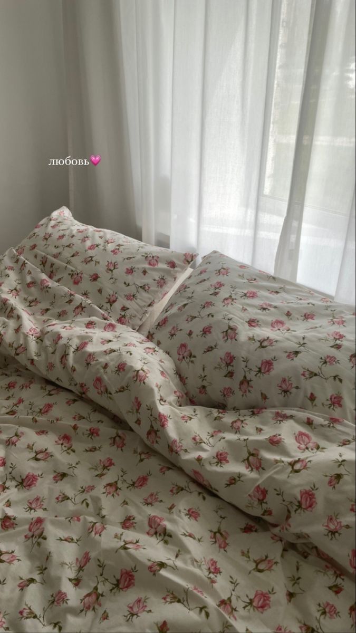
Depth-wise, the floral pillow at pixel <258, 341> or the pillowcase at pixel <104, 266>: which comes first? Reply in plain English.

The floral pillow is closer.

